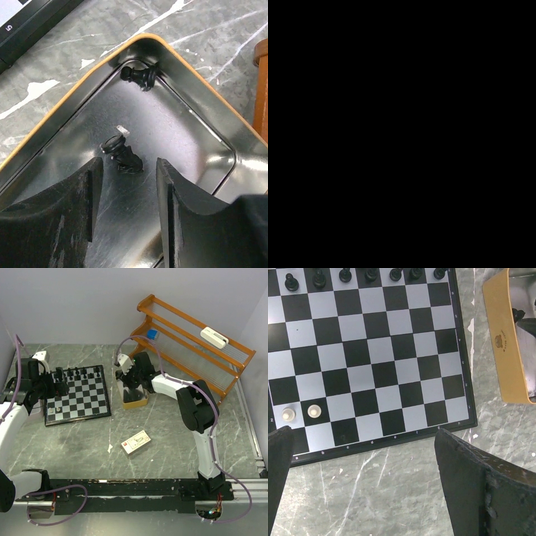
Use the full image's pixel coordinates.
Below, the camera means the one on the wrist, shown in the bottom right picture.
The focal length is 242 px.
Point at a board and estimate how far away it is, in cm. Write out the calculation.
Location: (360, 351)
Endpoints: (346, 283), (371, 449)
Apparent size = sqrt((371 - 346)**2 + (449 - 283)**2) = 168 px
Actual size ~ 21.4 cm
Distance = focal length * actual size / apparent size = 242 * 21.4 / 168 = 30.8 cm
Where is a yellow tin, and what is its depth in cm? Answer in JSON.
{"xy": [500, 351], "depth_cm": 35.1}
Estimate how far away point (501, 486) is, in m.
0.073
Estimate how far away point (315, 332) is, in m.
0.296
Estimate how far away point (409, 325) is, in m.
0.320
